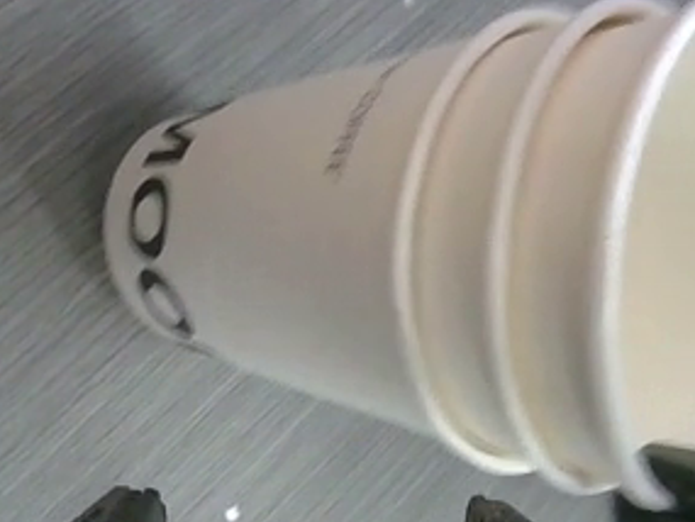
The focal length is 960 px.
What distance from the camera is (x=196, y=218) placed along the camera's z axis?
0.209 meters

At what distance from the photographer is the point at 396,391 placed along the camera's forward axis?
0.169 meters

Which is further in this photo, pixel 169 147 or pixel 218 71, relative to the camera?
pixel 218 71

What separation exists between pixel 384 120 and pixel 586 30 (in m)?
0.036

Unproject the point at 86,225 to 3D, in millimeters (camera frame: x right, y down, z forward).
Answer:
(-69, -9, 254)

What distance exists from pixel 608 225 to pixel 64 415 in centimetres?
17.4

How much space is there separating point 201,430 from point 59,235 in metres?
0.075

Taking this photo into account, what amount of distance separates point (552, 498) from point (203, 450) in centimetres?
19.4

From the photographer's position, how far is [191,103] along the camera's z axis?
270 mm

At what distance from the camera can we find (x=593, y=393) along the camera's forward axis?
137mm

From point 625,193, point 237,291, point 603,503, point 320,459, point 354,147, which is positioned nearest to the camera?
point 625,193

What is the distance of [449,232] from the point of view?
15.2 cm

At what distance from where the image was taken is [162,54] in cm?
26.2

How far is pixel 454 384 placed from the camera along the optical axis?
0.519 ft

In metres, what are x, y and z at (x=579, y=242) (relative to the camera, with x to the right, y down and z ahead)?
(0.032, -0.002, 0.135)

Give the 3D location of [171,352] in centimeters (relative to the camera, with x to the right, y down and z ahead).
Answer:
(-5.1, 2.7, 27.6)

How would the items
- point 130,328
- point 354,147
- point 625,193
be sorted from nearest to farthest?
point 625,193 < point 354,147 < point 130,328

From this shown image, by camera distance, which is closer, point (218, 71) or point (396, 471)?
point (218, 71)

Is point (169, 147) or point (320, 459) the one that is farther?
point (320, 459)

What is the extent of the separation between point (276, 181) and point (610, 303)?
0.254ft

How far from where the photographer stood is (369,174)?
0.165m

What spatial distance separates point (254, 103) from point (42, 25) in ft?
0.208

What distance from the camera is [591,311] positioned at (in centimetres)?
13.3
